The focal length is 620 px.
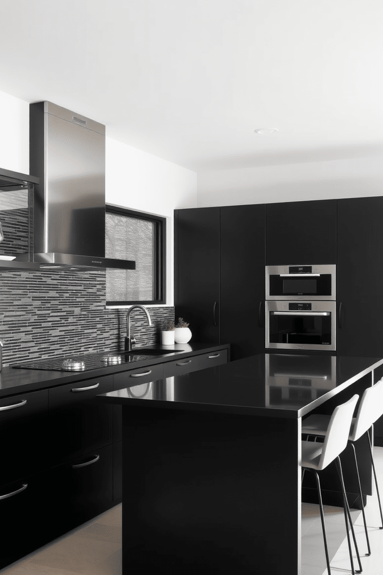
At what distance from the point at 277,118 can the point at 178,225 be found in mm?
1812

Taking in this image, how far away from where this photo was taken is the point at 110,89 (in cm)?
395

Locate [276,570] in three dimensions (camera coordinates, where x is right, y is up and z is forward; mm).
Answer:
(334, -1119, 2428)

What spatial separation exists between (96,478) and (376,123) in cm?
330

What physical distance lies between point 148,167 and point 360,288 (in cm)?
217

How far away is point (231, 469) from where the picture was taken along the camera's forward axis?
2.53 metres

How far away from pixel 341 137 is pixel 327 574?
11.9 ft

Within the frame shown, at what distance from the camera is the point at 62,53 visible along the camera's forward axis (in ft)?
11.0

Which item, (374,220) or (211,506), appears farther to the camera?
(374,220)

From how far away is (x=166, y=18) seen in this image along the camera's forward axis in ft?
9.73

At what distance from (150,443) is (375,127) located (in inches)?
132

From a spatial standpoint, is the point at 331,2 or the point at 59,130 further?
the point at 59,130

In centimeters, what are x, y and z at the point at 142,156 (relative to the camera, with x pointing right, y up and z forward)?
(-44, 116, 558)

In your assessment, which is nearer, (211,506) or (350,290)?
(211,506)

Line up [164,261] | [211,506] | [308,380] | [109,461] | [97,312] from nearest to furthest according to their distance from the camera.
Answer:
[211,506]
[308,380]
[109,461]
[97,312]
[164,261]

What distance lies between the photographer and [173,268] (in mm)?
6155

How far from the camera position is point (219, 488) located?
2552 millimetres

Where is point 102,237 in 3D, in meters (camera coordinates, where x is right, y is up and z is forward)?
(-0.67, 0.37, 4.67)

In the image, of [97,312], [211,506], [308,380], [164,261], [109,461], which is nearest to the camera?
[211,506]

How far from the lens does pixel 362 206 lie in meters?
5.36

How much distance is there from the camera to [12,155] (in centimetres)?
398

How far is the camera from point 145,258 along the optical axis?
589cm

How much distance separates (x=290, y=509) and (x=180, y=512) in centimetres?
49
